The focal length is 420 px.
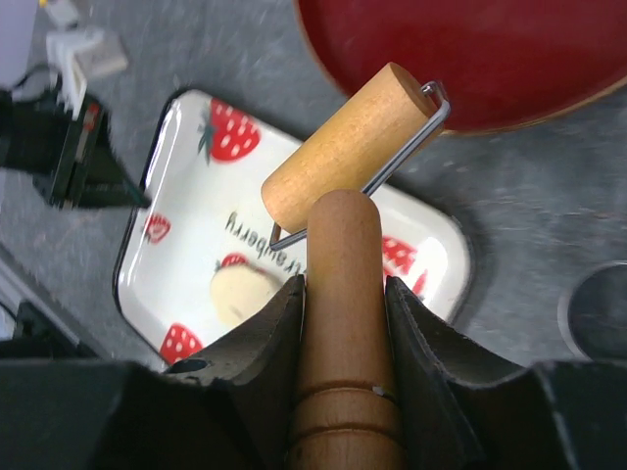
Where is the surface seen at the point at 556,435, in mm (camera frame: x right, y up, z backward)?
(18, -15, -29)

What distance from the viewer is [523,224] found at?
25.9 cm

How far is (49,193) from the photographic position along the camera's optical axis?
14.87 inches

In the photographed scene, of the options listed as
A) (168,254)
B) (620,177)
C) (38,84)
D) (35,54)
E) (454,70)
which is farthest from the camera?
(35,54)

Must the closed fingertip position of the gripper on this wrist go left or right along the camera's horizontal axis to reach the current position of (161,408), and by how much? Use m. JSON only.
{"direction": "left", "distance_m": 0.026}

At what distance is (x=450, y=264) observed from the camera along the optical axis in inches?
11.12

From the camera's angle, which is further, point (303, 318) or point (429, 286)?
point (429, 286)

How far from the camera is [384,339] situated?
0.380 ft

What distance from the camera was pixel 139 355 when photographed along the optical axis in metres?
0.494

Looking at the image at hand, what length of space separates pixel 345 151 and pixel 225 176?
244mm

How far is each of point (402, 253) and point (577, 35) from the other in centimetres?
17.5

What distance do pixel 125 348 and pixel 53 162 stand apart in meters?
0.238

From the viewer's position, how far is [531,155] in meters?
0.257

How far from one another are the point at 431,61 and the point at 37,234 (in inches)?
23.69

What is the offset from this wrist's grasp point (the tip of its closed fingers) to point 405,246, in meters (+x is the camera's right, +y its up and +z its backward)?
(0.054, 0.010, -0.155)

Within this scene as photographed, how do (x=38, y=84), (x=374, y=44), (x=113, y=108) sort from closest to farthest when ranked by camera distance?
(x=374, y=44), (x=38, y=84), (x=113, y=108)

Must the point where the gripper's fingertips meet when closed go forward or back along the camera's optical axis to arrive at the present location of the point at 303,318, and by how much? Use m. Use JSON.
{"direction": "back", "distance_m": 0.033}

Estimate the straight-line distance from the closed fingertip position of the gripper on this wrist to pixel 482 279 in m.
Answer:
0.161

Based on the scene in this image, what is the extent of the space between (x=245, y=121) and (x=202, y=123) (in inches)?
2.39

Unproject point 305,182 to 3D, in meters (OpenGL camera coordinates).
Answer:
(-0.003, 0.025, -0.201)

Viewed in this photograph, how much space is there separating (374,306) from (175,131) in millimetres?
395

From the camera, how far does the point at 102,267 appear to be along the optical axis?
54.2cm

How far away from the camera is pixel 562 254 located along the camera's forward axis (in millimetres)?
246

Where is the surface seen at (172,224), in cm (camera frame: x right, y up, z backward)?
(-14.6, 1.1, -45.9)

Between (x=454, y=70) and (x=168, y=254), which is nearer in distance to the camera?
(x=454, y=70)

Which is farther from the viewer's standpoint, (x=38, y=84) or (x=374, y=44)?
(x=38, y=84)

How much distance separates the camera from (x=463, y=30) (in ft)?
0.914
